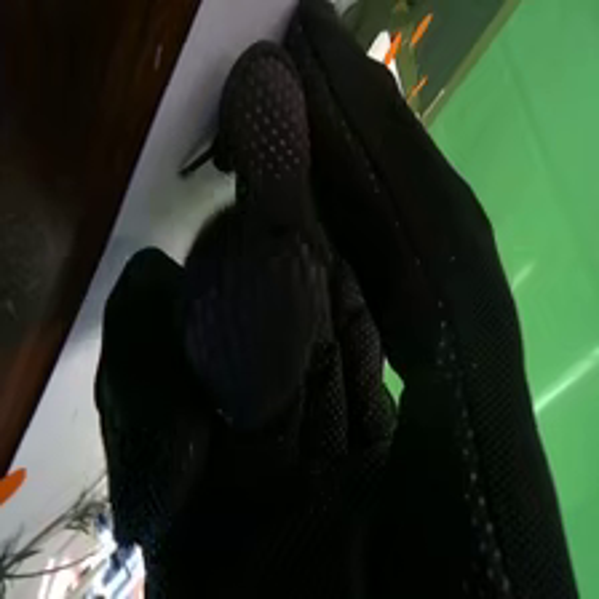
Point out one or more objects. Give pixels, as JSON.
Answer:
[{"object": "orange marker", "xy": [12, 485]}, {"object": "dark stem", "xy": [199, 161]}, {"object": "sprig", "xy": [70, 517]}]

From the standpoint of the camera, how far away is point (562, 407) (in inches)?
21.04
